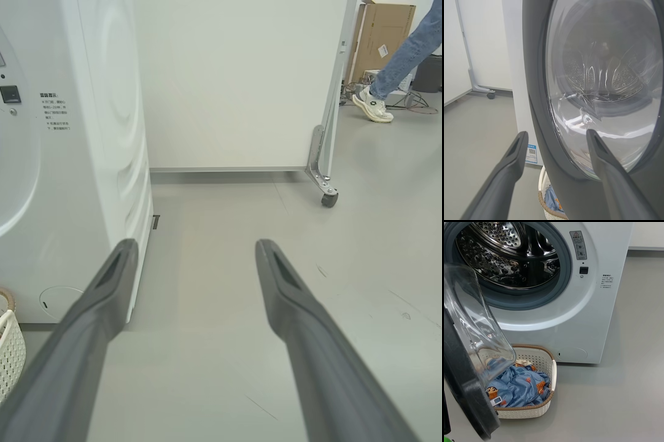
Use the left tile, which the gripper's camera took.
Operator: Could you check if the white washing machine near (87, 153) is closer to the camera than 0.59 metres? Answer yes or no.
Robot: yes
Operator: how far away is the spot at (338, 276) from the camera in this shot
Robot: 81.2 centimetres
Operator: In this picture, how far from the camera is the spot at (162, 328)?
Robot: 63.7 centimetres
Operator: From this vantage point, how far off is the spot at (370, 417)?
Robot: 5.7 centimetres
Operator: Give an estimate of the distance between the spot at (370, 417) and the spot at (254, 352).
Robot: 59.7 centimetres
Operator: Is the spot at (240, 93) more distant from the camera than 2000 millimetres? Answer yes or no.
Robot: no
